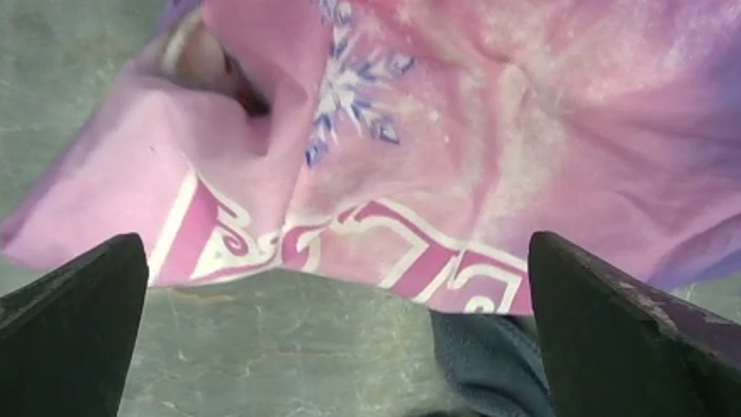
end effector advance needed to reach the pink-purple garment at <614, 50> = 5 in
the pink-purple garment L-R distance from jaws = right 5 in
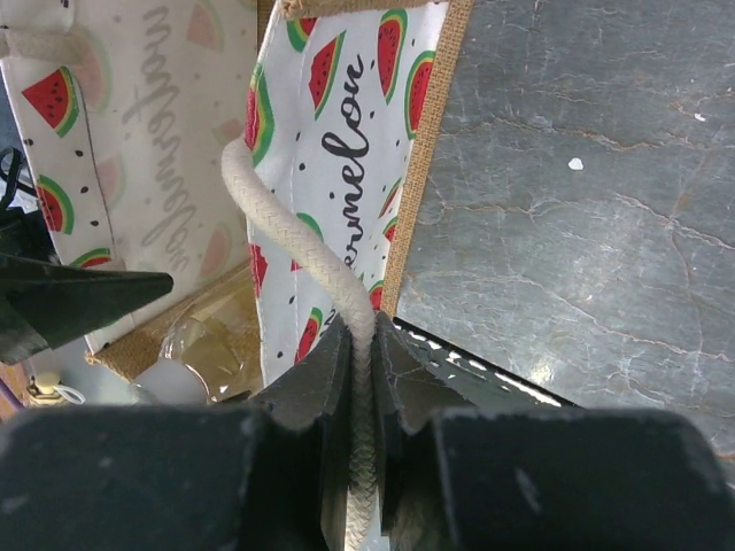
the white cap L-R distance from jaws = left 3 in
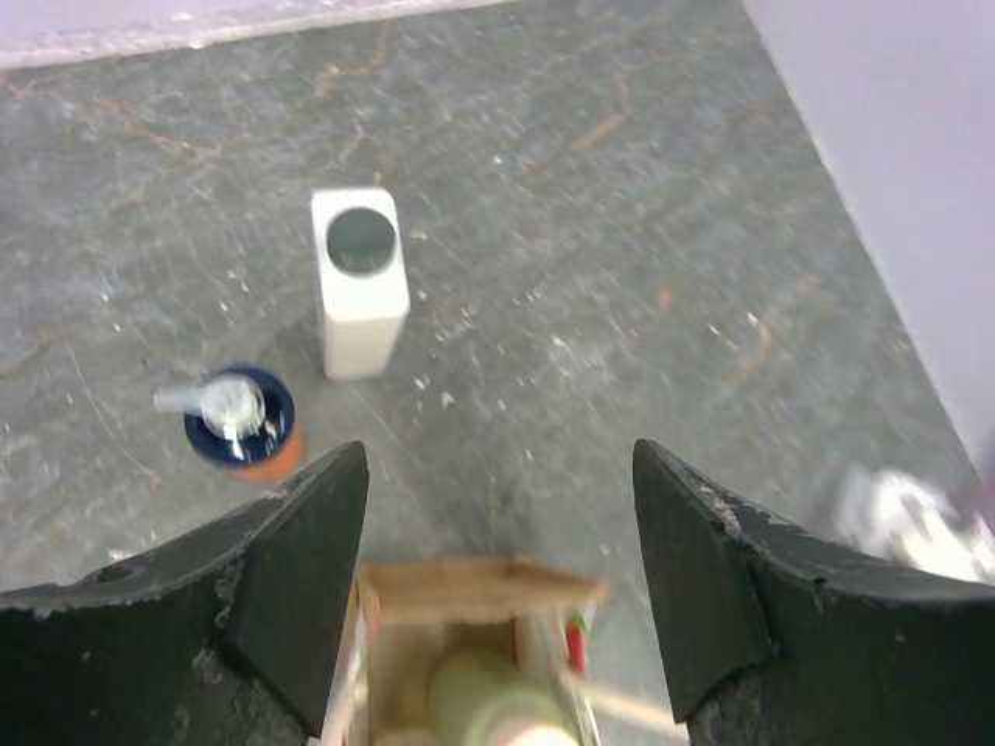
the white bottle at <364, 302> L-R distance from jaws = left 3 in
